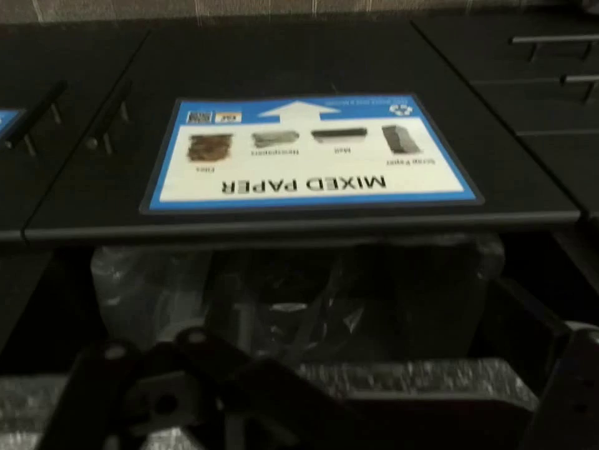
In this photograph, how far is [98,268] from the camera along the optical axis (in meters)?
0.405

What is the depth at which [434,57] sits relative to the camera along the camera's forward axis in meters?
0.667

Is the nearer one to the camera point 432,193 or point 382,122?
point 432,193

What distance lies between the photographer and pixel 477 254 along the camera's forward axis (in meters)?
0.429

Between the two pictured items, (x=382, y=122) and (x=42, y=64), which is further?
(x=42, y=64)

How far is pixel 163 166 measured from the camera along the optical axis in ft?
1.426

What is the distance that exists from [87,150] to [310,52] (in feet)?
1.226

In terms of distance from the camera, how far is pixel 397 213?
0.382 meters

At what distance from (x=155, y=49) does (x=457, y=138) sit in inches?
18.72

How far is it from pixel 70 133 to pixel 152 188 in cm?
15.5

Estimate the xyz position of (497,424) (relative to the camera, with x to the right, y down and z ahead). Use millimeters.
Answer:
(38, 38, 90)

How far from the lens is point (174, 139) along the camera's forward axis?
0.477m

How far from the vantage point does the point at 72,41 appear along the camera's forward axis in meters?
0.725

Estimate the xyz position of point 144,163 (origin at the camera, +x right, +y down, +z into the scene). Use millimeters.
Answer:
(-151, -60, 439)

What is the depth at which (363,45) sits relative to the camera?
0.708 meters

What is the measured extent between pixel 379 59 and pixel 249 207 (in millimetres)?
388

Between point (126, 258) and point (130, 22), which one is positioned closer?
point (126, 258)
